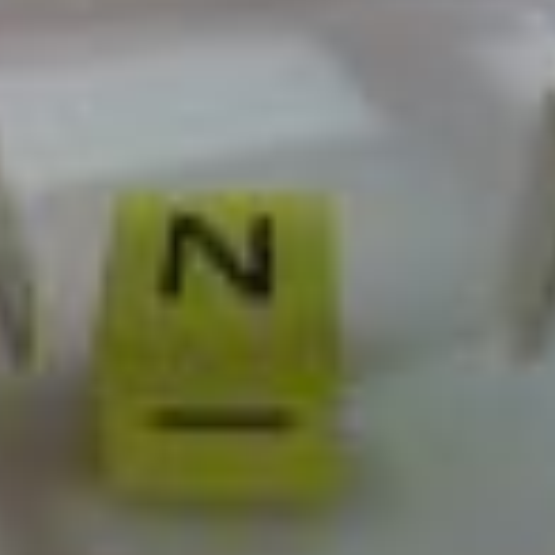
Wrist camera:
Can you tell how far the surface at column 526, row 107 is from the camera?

Somewhere near 27.6 centimeters.

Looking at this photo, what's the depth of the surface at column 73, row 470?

That's 17.5 centimeters.

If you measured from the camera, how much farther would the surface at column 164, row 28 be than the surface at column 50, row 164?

Depth difference is 5.8 centimeters.

